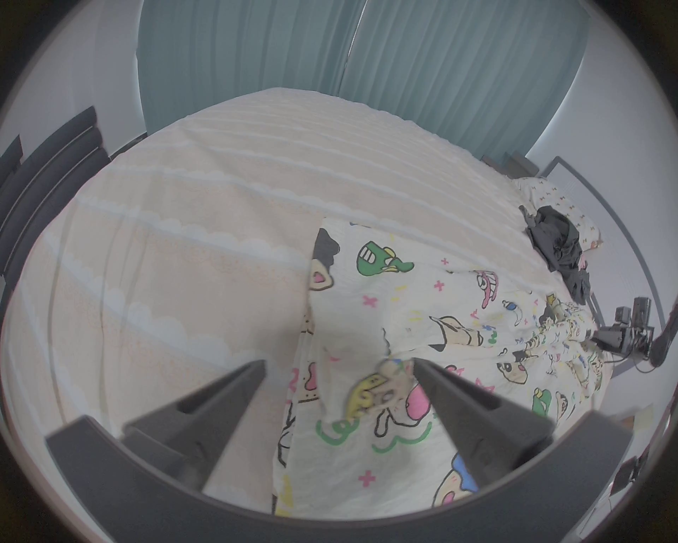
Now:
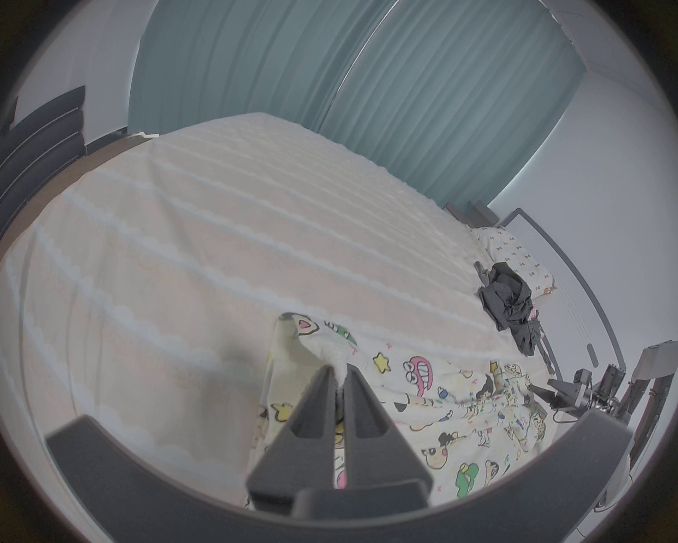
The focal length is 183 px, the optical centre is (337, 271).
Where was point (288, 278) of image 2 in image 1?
[332, 189]
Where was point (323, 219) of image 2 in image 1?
[359, 152]
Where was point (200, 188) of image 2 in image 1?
[237, 138]
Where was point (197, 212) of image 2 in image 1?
[238, 151]
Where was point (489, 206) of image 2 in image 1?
[527, 156]
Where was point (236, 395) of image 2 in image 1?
[286, 278]
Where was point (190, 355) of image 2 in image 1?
[238, 245]
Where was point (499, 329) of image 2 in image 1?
[550, 269]
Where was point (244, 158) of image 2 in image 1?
[272, 116]
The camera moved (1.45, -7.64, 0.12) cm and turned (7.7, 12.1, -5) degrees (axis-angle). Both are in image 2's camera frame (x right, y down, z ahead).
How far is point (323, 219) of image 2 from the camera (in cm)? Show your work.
In image 1: (359, 152)
Lens distortion: too large to triangulate
Depth ≈ 31.7 cm
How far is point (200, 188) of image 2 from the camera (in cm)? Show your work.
In image 1: (237, 138)
Lens distortion: too large to triangulate
Depth ≈ 22.2 cm
